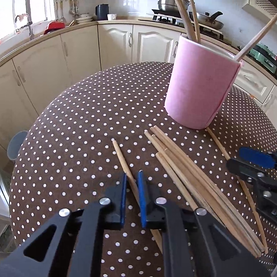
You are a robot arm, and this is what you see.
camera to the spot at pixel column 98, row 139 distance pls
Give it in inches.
~6.9 in.

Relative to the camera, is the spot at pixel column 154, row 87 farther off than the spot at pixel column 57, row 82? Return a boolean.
False

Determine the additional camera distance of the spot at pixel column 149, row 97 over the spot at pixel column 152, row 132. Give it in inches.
~2.0 in.

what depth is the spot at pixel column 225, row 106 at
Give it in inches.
~10.0 in.

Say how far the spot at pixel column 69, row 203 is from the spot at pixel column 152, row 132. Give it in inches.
~5.7 in.

